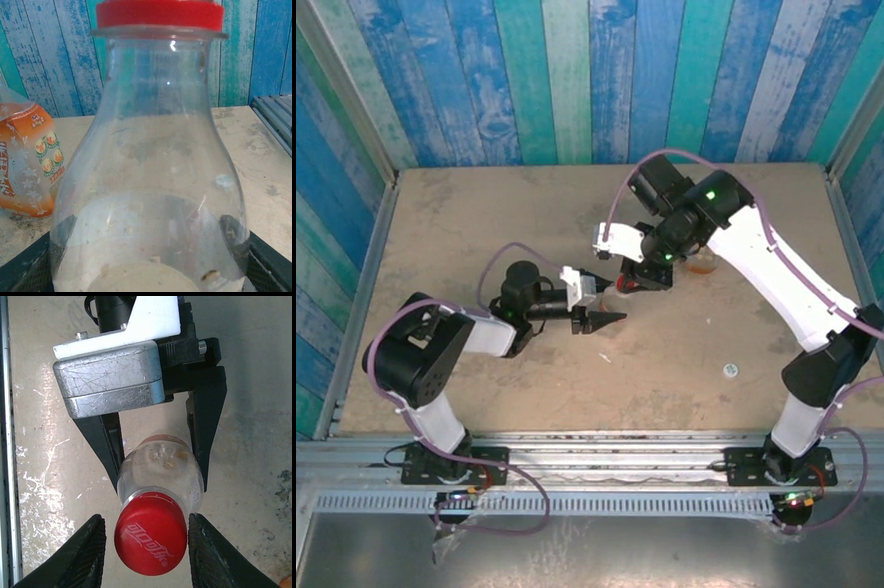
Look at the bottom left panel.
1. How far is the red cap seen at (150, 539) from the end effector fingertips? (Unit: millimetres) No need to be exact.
9 millimeters.
